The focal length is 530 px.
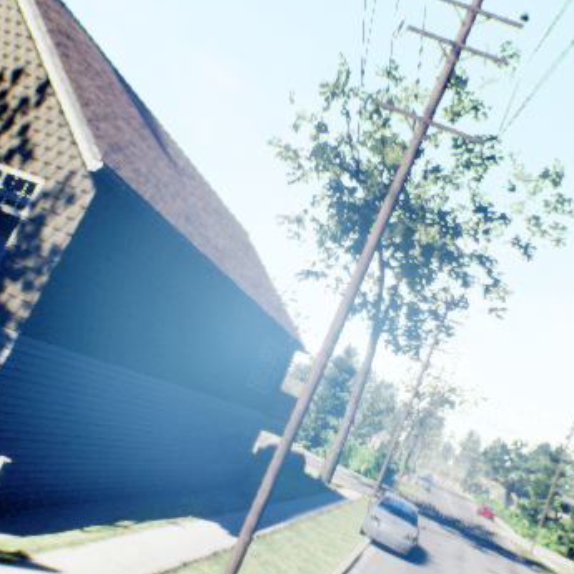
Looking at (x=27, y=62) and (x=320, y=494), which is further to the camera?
(x=320, y=494)

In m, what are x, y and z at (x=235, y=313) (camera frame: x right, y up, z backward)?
(-1.60, -0.95, -17.72)

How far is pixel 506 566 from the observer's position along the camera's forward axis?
85.5ft

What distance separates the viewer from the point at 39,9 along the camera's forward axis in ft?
40.0

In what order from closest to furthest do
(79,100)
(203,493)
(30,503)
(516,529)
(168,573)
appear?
(168,573), (79,100), (30,503), (203,493), (516,529)

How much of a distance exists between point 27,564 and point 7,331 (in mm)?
4691

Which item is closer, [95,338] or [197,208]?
[95,338]

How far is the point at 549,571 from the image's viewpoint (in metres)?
31.3

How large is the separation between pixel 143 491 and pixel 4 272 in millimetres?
8404

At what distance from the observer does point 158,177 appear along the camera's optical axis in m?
14.3

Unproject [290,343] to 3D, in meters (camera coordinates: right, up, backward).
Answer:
(0.25, -2.59, -23.46)

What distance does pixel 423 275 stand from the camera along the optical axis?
114 ft

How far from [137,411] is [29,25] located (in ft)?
29.8

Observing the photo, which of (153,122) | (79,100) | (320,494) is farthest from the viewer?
(320,494)

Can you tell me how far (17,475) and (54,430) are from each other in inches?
42.7

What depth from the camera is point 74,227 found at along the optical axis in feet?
35.0

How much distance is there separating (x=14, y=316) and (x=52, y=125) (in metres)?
4.03

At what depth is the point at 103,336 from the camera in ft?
40.3

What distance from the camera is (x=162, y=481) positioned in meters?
16.9

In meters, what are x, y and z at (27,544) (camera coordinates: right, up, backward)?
(-3.79, -3.84, -7.97)

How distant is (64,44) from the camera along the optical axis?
41.2ft

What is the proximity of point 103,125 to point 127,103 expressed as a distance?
431cm

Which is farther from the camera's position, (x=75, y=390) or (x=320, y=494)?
(x=320, y=494)
